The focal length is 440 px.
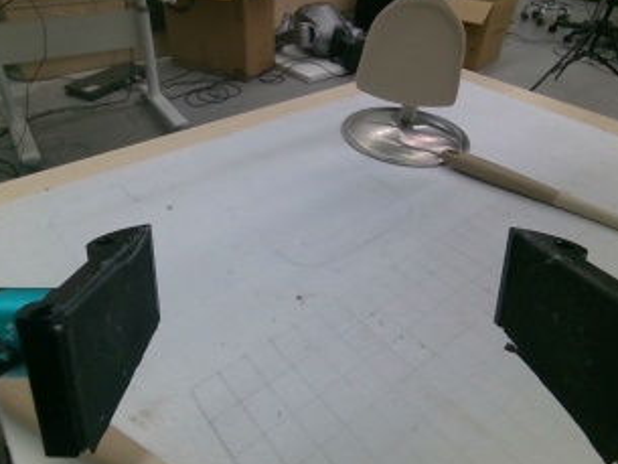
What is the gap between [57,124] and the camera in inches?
71.66

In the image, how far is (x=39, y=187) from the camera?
1.314 feet

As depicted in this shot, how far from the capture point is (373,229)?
0.382 metres

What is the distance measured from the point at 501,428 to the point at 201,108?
6.536 feet

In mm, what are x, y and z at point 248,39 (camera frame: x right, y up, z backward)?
(-308, 968, -2184)

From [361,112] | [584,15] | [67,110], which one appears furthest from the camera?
[584,15]

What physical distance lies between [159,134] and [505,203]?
1.632m

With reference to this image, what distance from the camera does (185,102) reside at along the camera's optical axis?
206.0cm

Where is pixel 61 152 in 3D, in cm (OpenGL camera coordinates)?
(-96.3, 30.8, -165.0)

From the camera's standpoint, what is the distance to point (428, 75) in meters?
0.418

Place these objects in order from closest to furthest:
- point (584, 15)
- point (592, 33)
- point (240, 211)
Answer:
point (240, 211) → point (592, 33) → point (584, 15)

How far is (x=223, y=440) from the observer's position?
0.764 ft

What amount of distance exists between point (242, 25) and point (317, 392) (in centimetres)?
219.4

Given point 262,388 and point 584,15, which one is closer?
point 262,388

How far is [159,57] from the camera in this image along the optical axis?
249.3 centimetres

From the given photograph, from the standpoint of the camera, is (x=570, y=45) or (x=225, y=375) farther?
(x=570, y=45)

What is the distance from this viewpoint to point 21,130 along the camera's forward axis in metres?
1.619

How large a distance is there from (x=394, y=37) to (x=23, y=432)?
41.0 centimetres

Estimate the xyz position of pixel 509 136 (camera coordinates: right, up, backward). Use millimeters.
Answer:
(241, 115, -542)

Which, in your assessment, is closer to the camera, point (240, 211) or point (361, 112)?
point (240, 211)

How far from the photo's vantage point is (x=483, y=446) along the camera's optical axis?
24.2cm

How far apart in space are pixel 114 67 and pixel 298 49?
1038 mm

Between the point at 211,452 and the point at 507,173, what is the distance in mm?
368
